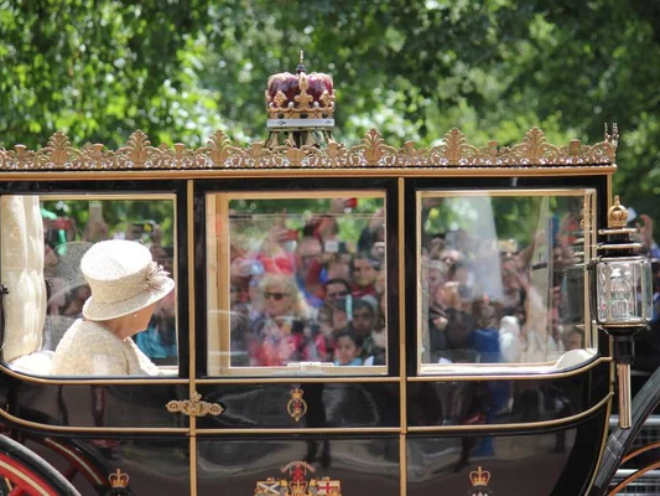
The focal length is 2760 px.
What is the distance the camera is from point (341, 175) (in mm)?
10625

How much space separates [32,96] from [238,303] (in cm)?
1063

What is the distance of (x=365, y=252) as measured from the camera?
39.1 ft

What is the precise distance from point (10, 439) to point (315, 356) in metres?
1.95

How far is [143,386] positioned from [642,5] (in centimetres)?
1346

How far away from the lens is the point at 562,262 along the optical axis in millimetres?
11308

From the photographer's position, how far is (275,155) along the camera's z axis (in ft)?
34.8

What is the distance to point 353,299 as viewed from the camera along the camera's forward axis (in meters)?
11.9

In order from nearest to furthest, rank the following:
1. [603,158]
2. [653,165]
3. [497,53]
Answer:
[603,158], [497,53], [653,165]

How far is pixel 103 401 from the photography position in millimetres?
10669

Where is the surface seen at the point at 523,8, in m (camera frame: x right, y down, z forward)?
(1.54, -1.91, 21.99)

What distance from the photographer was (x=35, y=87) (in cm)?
2204

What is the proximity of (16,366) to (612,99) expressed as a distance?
54.3ft

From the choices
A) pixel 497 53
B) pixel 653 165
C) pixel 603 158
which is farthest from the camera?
pixel 653 165

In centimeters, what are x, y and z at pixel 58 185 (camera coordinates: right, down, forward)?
(-105, -24, 1071)

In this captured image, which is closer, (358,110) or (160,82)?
(160,82)

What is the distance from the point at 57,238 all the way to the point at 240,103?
2521 cm

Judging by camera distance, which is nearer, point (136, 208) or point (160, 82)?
point (136, 208)

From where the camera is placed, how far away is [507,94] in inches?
1072

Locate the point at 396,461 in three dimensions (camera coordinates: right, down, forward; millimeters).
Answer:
(257, 822, 10618)

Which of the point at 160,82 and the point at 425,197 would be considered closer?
the point at 425,197

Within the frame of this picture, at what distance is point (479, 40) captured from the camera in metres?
22.1

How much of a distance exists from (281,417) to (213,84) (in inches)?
979
